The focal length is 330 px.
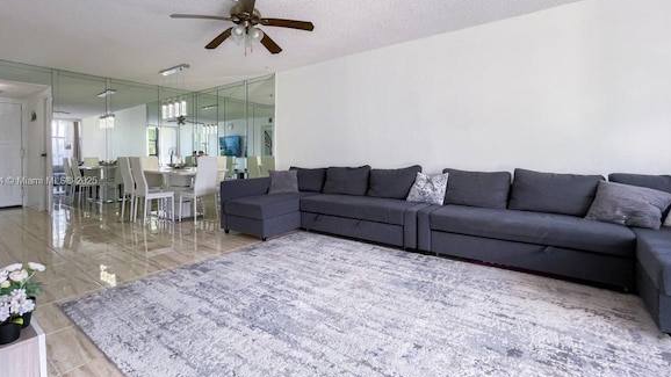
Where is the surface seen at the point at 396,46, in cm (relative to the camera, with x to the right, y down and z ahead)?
(82, -194, 443)

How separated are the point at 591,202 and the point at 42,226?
6.73m

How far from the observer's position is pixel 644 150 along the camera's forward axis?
10.2 feet

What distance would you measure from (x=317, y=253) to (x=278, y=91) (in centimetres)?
362

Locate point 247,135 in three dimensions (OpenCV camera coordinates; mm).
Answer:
(-1870, -1137, 6817)

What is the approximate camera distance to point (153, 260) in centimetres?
313

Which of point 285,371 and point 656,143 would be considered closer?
point 285,371

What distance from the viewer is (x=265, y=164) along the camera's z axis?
637 cm

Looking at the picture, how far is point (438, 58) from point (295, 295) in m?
3.38

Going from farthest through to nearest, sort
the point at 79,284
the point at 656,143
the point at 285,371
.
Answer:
1. the point at 656,143
2. the point at 79,284
3. the point at 285,371

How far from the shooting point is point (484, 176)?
3658 mm

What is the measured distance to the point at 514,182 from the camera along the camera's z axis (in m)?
3.51

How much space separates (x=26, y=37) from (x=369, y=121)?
15.4ft

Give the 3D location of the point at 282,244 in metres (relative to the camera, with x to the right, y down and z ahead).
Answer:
(-0.62, 0.64, 3.76)

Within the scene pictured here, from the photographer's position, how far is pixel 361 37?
4143 millimetres

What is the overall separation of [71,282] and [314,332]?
211 centimetres

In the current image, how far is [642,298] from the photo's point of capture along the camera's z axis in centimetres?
231

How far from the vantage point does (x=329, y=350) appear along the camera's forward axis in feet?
5.71

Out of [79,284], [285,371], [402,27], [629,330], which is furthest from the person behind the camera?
[402,27]

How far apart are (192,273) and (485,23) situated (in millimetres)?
4103

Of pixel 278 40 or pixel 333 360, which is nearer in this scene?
pixel 333 360

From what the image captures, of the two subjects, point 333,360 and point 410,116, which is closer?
point 333,360

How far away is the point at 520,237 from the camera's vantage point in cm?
285
